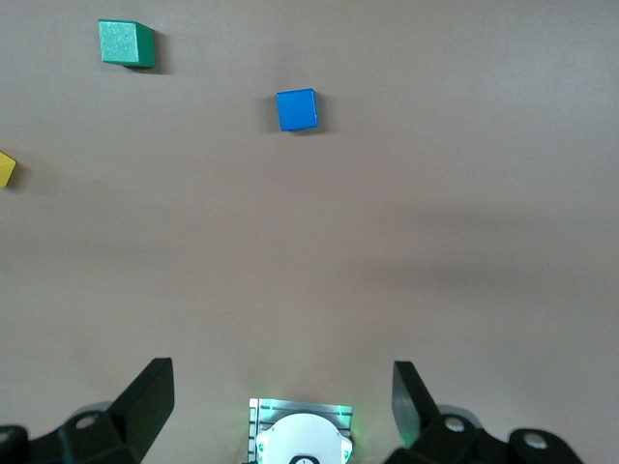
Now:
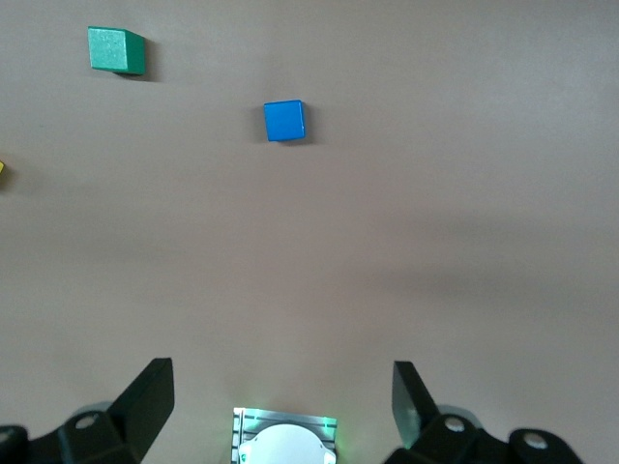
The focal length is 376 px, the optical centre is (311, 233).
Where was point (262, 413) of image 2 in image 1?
[278, 403]
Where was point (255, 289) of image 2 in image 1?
[269, 280]
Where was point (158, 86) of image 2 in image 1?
[168, 79]
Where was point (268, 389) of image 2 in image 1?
[283, 379]
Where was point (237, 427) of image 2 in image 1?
[253, 418]
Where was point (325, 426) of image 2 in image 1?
[340, 415]
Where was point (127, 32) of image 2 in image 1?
[137, 24]
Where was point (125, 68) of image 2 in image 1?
[136, 60]
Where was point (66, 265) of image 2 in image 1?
[80, 261]
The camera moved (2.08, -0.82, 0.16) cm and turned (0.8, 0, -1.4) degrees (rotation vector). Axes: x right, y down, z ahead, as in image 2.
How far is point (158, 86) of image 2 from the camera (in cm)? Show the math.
Same point in image 1: (168, 79)
Lens distortion: small
With the camera's turn undone = (168, 79) rotated by (-0.8, 0, 1.4) degrees = (173, 82)
Disparity in x = 173 - 158 = 15 px
Pixels from centre = 173 - 311 = -138 px
Depth = (focal length × move right - pixels from centre × move ahead) / disparity = (376 × 2.08 - (-138) × 0.16) / 15 = (782.08 - (-22.08)) / 15 = 804.16 / 15 = 53.6 cm
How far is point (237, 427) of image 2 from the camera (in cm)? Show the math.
Same point in image 1: (253, 418)
Lens distortion: small
With the camera's turn undone = (253, 418) rotated by (-0.8, 0, 1.4) degrees = (248, 423)
Disparity in x = 248 - 237 = 11 px
Pixels from centre = 248 - 311 = -63 px
Depth = (focal length × move right - pixels from centre × move ahead) / disparity = (376 × 2.08 - (-63) × 0.16) / 11 = (782.08 - (-10.08)) / 11 = 792.16 / 11 = 72.0 cm
